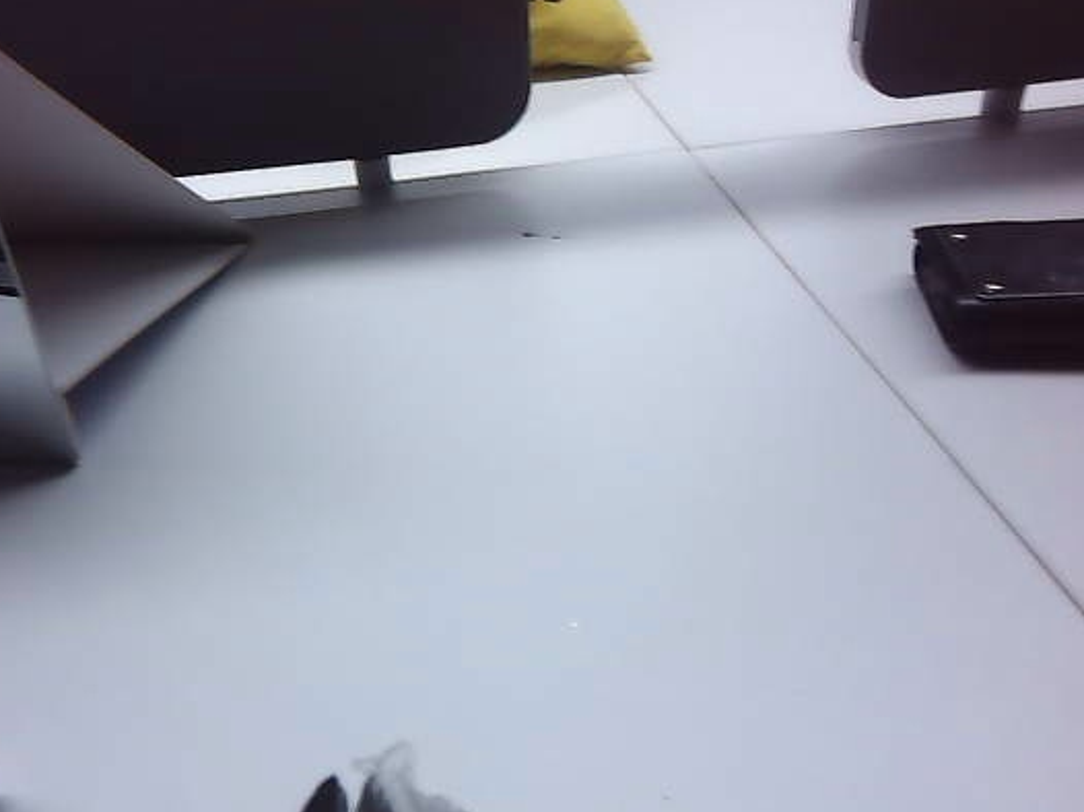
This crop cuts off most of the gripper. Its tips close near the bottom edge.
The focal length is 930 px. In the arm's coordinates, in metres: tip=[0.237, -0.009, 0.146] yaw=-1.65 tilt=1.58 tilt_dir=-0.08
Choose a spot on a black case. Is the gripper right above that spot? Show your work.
Black case: pixel (1002, 285)
Where the gripper would land: below the image
Offset right in the image ≈ 0.223 m
Offset up in the image ≈ 0.297 m
Image right, in the arm's axes = (cos(yaw), sin(yaw)) = (cos(-1.65), sin(-1.65)) = (-0.079, -0.997)
Image up, in the arm's axes = (-sin(yaw), cos(yaw)) = (0.997, -0.079)
Move = offset right · image right + offset up · image up = 0.223 · (-0.079, -0.997) + 0.297 · (0.997, -0.079) = (0.278, -0.246) m
New position = tip + move = (0.237, -0.009) + (0.278, -0.246) = (0.515, -0.255) m
Distance to move = √(0.278² + (-0.246)²) = 0.371 m
Lined up (within 0.02 m)? 0.371 ≥ 0.02, so no
